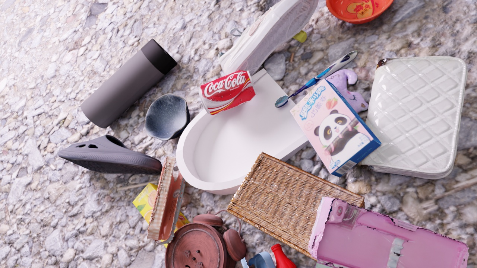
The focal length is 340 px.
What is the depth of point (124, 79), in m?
0.79
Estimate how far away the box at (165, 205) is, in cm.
66.3
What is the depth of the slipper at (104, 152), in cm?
76.7
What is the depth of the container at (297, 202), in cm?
55.1
